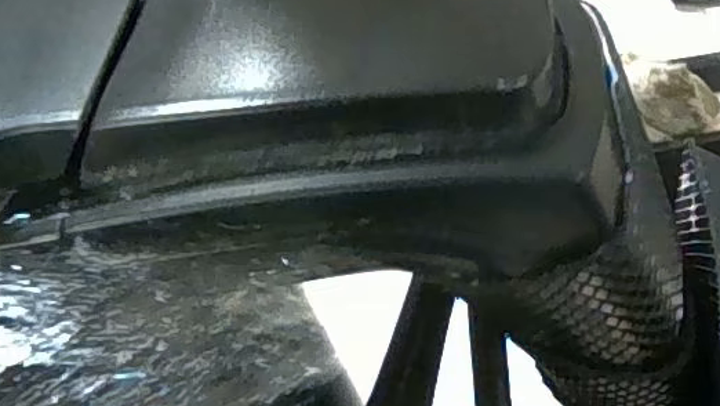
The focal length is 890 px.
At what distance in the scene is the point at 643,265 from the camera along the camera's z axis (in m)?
0.085

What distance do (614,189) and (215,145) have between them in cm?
3.6

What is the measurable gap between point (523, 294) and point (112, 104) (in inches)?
1.61

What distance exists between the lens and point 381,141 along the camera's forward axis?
0.081 meters

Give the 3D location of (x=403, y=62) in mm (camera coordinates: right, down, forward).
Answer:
(4, -12, 81)

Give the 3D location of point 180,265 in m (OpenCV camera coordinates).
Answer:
(-0.015, 0.006, 0.083)

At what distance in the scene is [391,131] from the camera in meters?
0.080

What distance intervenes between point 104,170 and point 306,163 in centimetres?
1.7

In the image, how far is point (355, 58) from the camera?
8.2cm

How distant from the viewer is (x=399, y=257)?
0.268 feet

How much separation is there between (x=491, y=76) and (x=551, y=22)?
0.036 feet

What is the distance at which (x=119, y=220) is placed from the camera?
3.15 inches

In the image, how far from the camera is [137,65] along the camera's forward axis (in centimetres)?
8.4

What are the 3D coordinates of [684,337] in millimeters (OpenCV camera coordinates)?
(36, 15, 93)

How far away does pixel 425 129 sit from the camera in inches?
3.16

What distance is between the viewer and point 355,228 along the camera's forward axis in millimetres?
81
